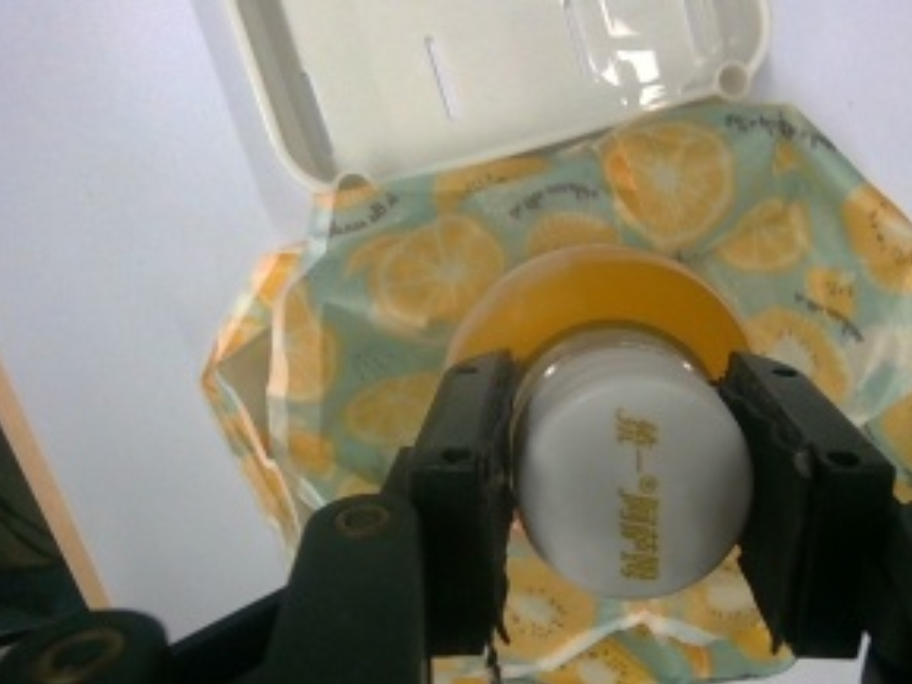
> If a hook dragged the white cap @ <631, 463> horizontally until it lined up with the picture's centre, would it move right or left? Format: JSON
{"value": "left"}
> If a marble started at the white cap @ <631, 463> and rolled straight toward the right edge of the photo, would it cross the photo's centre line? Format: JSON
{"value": "no"}
